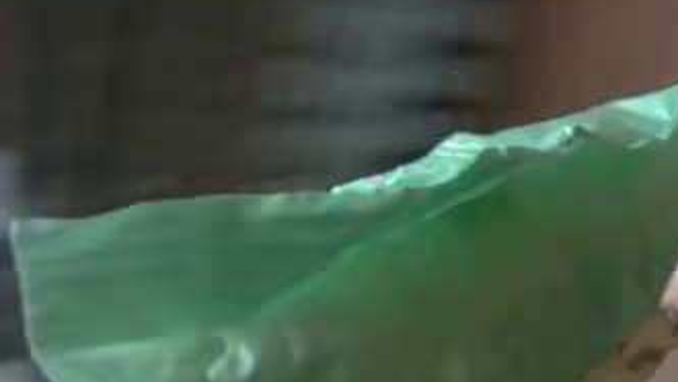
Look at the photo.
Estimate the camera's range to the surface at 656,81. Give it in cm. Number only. 30.3
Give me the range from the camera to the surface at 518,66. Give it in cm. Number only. 36.8
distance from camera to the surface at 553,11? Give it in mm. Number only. 351
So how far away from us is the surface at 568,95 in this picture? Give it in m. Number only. 0.341
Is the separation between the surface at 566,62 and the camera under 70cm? Yes
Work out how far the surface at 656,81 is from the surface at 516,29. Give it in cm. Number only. 9.2
